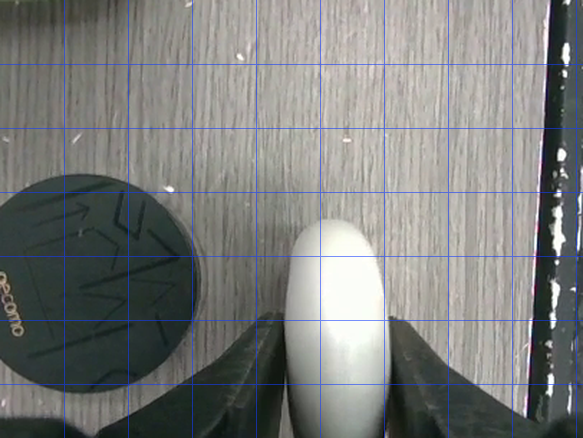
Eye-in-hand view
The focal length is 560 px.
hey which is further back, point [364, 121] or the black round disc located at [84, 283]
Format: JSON {"answer": "point [364, 121]"}
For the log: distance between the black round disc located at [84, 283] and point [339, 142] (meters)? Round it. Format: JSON {"answer_m": 0.09}
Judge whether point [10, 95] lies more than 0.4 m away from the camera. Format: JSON {"answer": false}
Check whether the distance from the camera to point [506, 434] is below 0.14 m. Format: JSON {"answer": true}
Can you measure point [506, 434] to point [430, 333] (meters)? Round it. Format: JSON {"answer_m": 0.12}
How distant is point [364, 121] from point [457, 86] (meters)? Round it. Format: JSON {"answer_m": 0.04}
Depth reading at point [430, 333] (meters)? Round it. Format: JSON {"answer_m": 0.19}
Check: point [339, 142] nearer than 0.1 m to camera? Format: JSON {"answer": false}
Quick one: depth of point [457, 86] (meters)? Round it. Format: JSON {"answer_m": 0.19}
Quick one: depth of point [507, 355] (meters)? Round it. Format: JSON {"answer_m": 0.19}
